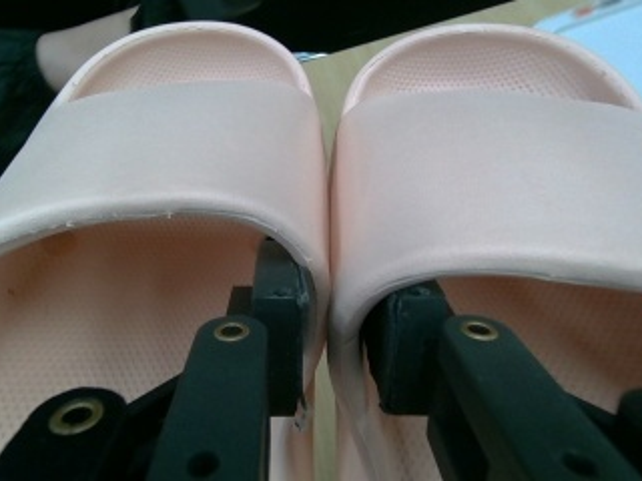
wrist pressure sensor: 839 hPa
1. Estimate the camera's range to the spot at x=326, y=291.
It's 9.4 centimeters away.
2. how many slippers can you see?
two slippers
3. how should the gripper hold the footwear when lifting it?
pinch the straps gently from the inner sides and lift both together so neither one slips.
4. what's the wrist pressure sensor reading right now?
839 hPa
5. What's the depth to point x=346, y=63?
I'd estimate 48.2 centimeters.
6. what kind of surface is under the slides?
they seem to be on a light tan, wood-like surface.
